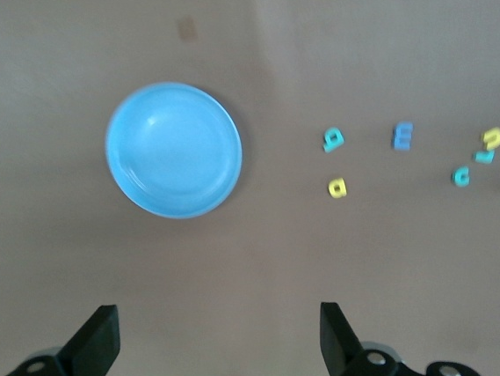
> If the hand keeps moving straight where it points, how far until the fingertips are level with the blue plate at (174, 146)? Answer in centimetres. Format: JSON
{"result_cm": 36.0}
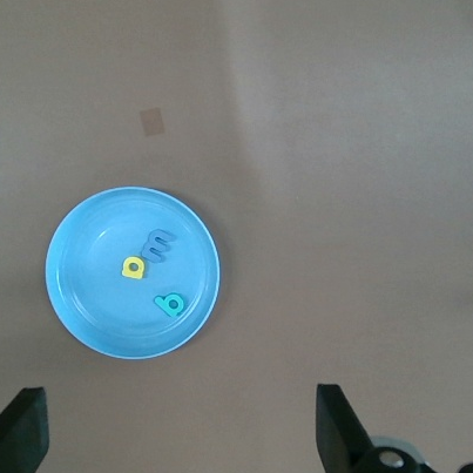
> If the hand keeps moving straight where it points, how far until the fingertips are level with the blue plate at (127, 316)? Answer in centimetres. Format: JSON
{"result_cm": 37.0}
